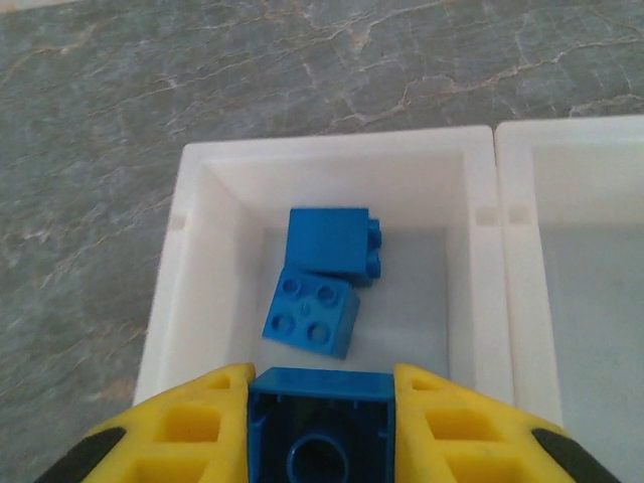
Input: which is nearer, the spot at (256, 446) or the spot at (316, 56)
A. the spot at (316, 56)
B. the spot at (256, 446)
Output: B. the spot at (256, 446)
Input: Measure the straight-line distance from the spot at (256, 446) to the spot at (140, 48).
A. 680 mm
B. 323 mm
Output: B. 323 mm
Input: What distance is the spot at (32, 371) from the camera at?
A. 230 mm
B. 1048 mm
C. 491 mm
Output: A. 230 mm
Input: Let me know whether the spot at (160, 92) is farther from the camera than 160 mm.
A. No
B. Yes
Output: B. Yes
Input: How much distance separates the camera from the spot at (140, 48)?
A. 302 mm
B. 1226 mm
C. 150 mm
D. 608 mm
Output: A. 302 mm
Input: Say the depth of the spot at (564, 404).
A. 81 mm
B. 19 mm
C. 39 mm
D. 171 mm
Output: D. 171 mm
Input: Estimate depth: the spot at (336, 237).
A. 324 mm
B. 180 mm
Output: B. 180 mm
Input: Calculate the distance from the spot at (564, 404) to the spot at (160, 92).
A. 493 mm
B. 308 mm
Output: B. 308 mm
